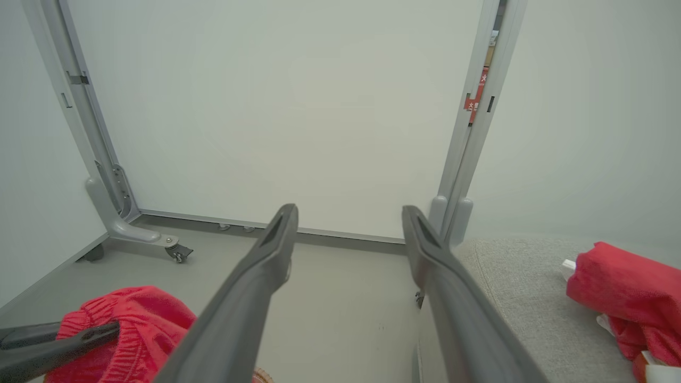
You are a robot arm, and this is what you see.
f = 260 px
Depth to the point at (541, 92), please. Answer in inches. I'd estimate 21.8 inches.
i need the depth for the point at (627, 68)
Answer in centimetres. The camera is 50.4 centimetres from the point at (627, 68).
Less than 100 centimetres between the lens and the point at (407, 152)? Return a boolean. true
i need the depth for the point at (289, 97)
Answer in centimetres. The depth is 62.8 centimetres.
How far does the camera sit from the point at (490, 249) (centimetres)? The camera is 36.4 centimetres from the point at (490, 249).
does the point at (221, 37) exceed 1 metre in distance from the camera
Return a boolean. false
